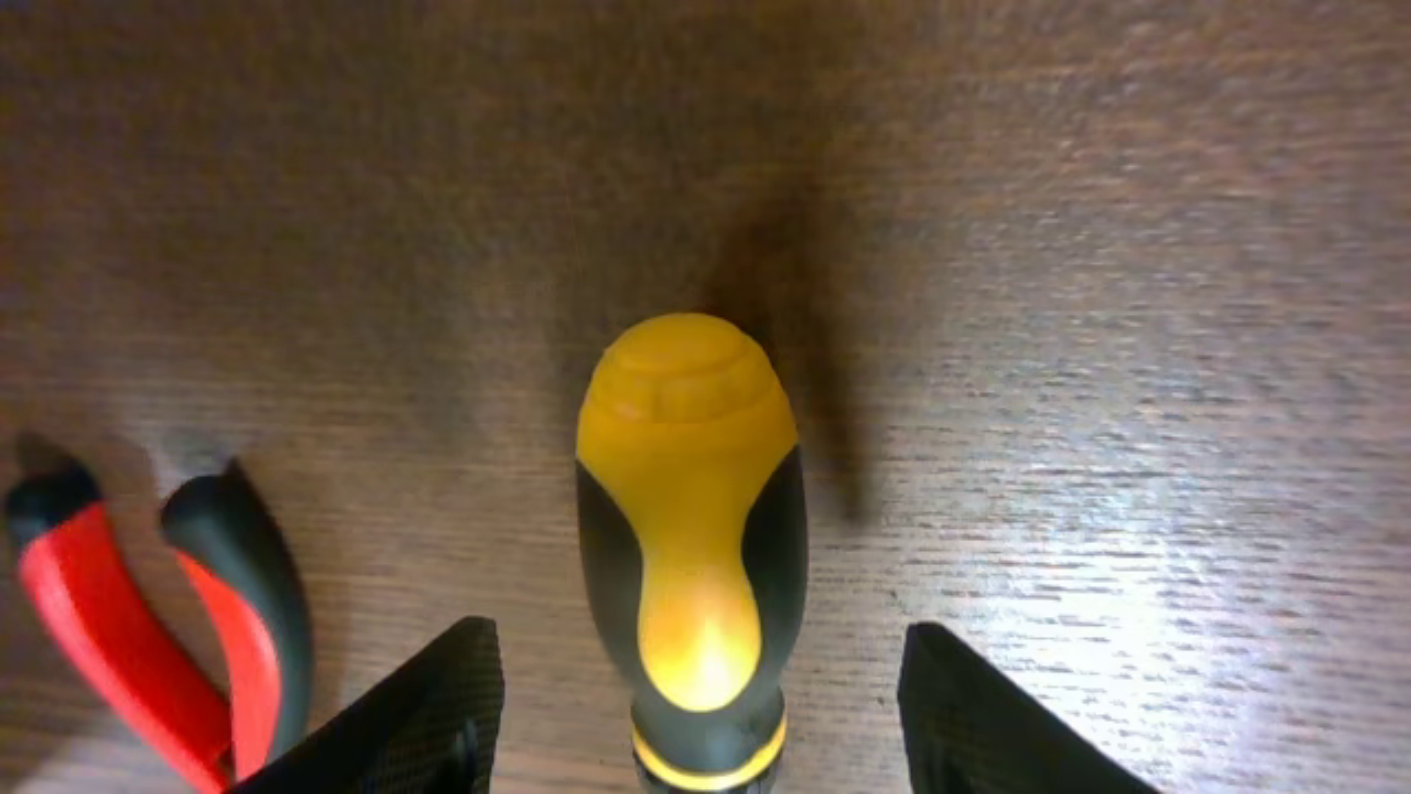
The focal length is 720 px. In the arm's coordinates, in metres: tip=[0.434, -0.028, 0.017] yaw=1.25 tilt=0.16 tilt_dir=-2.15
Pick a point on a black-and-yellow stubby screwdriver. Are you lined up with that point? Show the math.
Black-and-yellow stubby screwdriver: pixel (693, 526)
Spot straight below the gripper: (697, 657)
Error right in the picture ≈ 0.001 m
Error up in the picture ≈ 0.025 m
Picture right, in the arm's axes = (cos(yaw), sin(yaw)) = (cos(1.25), sin(1.25)) = (0.315, 0.949)
Picture up, in the arm's axes = (-sin(yaw), cos(yaw)) = (-0.949, 0.315)
Move = error right × picture right + error up × picture up = 0.001 × (0.315, 0.949) + 0.025 × (-0.949, 0.315) = (-0.023, 0.009) m
Goal = tip + move = (0.434, -0.028) + (-0.023, 0.009) = (0.411, -0.019) m
Length of the move = √((-0.023)² + 0.009²) = 0.025 m
Lined up (within 0.02 m)? 0.025 ≥ 0.02, so no
